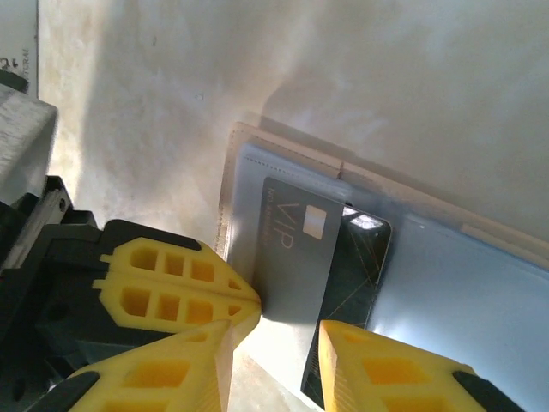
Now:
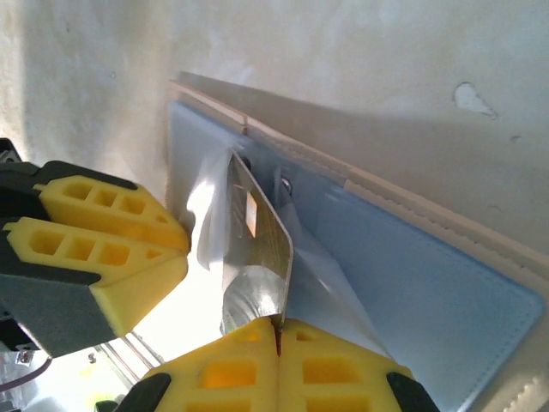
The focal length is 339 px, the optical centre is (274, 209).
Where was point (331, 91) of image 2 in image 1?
[492, 164]
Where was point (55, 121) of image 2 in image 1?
[120, 130]
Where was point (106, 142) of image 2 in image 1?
[178, 163]
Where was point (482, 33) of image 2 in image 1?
out of view
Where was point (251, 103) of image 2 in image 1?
[377, 157]
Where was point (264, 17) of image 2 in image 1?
[413, 69]
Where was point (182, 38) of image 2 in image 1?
[296, 73]
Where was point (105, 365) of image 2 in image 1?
hidden
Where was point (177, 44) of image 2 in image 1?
[290, 78]
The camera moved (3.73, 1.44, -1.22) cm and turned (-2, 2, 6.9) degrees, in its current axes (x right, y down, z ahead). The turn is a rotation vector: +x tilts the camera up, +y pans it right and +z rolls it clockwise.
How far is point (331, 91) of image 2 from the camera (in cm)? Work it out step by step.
In image 1: (492, 164)
Lens distortion: small
Corrected for the turn = (492, 164) rotated by (2, -2, -6.9) degrees = (469, 128)
Parallax in x = 469 - 331 = 138 px
Pixels from centre = 469 - 274 = 195 px
Depth = (focal length * move right - pixels from centre * move ahead) / parallax = (339 * 3.73 - 195 * (-1.22)) / 138 = (1264.47 - (-237.9)) / 138 = 1502.37 / 138 = 10.9 cm
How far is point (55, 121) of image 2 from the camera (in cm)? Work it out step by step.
In image 1: (120, 130)
Lens distortion: small
Corrected for the turn = (120, 130) rotated by (2, -2, -6.9) degrees = (95, 136)
Parallax in x = 95 - 55 = 40 px
Pixels from centre = 95 - 274 = -179 px
Depth = (focal length * move right - pixels from centre * move ahead) / parallax = (339 * 3.73 - (-179) * (-1.22)) / 40 = (1264.47 - 218.38) / 40 = 1046.09 / 40 = 26.2 cm
